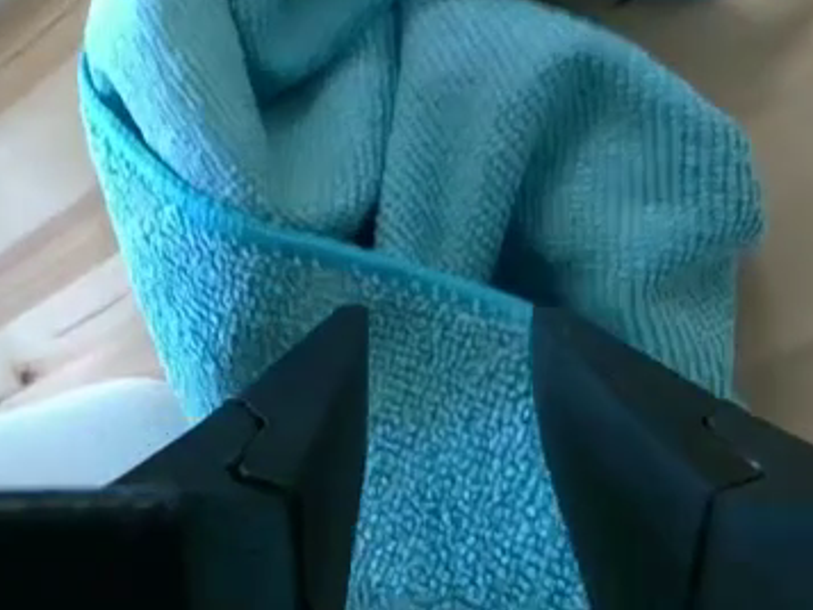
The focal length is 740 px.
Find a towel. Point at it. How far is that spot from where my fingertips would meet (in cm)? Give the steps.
Where the fingertips would meet: pixel (461, 343), depth ≈ 11.0 cm
Towel: pixel (390, 142), depth ≈ 12.8 cm
Forward = object depth - fingertip depth = 12.8 - 11.0 = 1.8 cm
Right of the fingertips ≈ -1.1 cm
Down from the fingertips ≈ -3.2 cm
Distance = √(forward² + right² + down²) = √(1.8² + (-1.1)² + (-3.2)²) = 3.8 cm
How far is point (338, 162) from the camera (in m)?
0.13
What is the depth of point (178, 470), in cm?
6.0
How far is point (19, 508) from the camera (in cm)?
3.4
